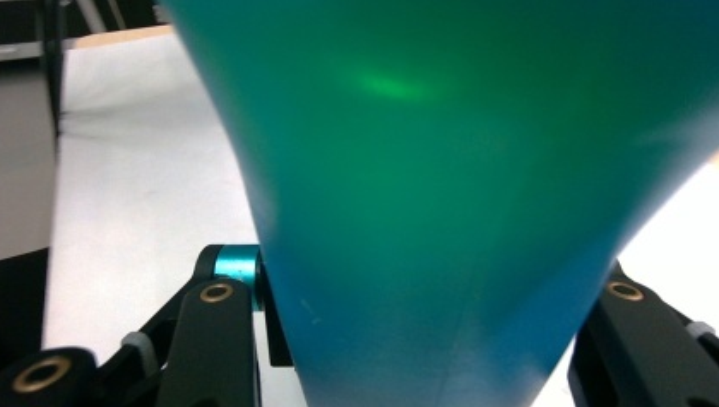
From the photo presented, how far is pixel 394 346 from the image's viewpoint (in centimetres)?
6.1

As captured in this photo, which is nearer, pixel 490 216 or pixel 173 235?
pixel 490 216

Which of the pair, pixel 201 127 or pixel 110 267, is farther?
pixel 201 127

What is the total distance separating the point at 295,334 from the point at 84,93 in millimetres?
411

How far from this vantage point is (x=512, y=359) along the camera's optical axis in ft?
0.216

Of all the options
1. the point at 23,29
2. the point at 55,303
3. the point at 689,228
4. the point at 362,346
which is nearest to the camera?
the point at 362,346

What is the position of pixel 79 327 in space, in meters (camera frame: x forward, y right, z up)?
(0.201, -0.153, -0.068)

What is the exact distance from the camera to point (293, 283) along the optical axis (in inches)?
2.39

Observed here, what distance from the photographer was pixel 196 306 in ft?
0.220

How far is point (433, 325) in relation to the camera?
0.057 meters

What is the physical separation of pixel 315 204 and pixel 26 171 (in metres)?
1.571

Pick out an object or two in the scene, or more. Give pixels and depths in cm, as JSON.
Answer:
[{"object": "bottle", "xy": [423, 195], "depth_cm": 4.4}]

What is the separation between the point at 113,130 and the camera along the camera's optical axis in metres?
0.321

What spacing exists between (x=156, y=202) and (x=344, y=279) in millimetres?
257

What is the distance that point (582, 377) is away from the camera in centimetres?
7.0

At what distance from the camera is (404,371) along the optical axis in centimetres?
6.6

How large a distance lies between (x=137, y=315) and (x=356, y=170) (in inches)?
8.48

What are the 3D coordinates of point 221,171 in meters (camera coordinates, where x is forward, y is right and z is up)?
(0.291, -0.108, 0.025)
